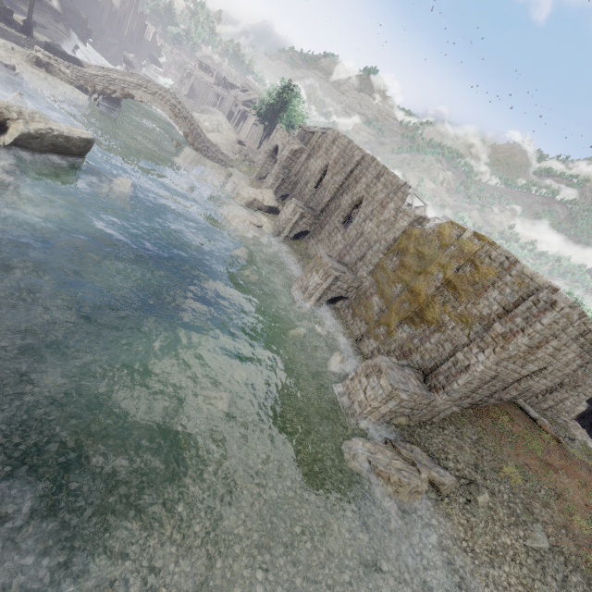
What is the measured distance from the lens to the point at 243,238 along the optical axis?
83.9 feet

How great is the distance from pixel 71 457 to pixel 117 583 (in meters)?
3.17

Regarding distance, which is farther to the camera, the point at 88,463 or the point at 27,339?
the point at 27,339

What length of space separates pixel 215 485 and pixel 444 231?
1683cm

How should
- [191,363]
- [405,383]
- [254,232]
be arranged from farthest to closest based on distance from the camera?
[254,232], [405,383], [191,363]

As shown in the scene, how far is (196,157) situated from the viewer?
34.6 metres

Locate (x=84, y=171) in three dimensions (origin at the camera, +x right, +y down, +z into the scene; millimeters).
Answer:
(-13378, -7874, 18734)

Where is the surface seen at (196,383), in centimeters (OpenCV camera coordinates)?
(-407, 357, 1210)

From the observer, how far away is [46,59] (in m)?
25.5

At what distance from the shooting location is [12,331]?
959 centimetres

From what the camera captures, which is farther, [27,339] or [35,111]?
[35,111]

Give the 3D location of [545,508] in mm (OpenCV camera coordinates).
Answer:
(11541, 9828, 13703)

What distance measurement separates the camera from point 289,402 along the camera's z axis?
13.7 metres

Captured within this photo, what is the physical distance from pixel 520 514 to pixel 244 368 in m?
13.9

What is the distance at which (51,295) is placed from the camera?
11719 mm

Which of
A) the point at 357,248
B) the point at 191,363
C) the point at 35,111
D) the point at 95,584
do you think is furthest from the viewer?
the point at 357,248

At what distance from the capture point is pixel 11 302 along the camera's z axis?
10.3m

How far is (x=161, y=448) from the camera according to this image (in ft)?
30.6

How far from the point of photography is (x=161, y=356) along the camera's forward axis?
40.3 ft

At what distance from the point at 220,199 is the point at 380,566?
28663 mm

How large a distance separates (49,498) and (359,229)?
22.2 meters

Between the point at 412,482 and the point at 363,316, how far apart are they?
10.8 m

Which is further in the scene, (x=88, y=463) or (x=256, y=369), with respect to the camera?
(x=256, y=369)
